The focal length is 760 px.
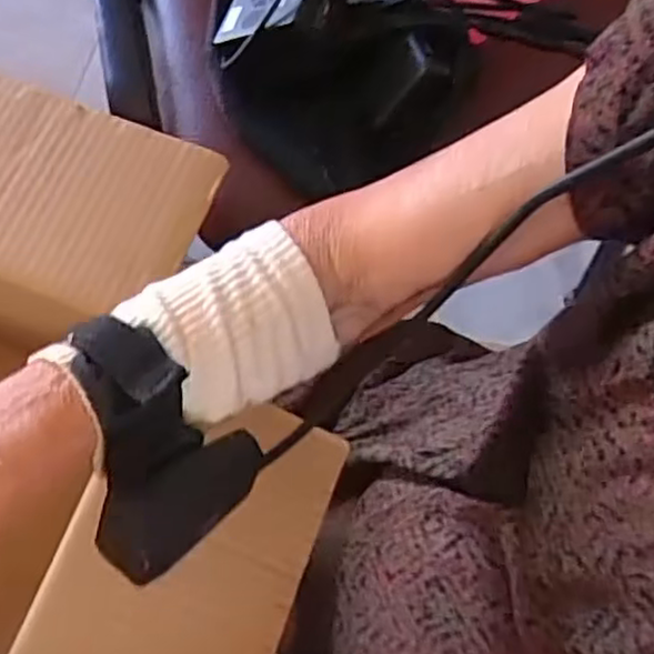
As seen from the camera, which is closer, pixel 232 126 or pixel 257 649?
pixel 257 649

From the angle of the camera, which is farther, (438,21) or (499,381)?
(438,21)

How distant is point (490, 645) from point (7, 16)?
3.867ft

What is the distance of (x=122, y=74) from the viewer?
23.40 inches

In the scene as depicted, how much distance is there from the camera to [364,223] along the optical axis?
0.328 metres

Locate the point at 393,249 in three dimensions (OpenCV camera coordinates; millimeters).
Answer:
(27, -33, 318)

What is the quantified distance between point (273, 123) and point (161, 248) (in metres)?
0.154

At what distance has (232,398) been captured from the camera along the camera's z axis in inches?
12.83

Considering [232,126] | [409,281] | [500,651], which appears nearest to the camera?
[409,281]

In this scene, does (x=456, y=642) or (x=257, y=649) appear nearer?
(x=456, y=642)

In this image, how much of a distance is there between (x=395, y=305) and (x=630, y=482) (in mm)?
114

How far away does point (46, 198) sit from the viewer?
476 millimetres

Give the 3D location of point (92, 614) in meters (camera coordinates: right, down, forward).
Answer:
(-0.126, 0.152, 0.417)

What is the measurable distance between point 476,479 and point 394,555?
7.3 cm

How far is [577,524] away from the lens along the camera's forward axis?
319mm

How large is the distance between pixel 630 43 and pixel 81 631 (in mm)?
377

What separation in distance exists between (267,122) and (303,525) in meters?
0.293

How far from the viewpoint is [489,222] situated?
0.293 meters

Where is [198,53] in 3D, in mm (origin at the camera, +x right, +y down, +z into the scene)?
(-107, -227, 608)

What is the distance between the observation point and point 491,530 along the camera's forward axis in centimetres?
40.2

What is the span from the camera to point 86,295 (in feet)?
1.519

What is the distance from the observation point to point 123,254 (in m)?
0.475

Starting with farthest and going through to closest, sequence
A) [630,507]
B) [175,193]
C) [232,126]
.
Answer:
[232,126] → [175,193] → [630,507]
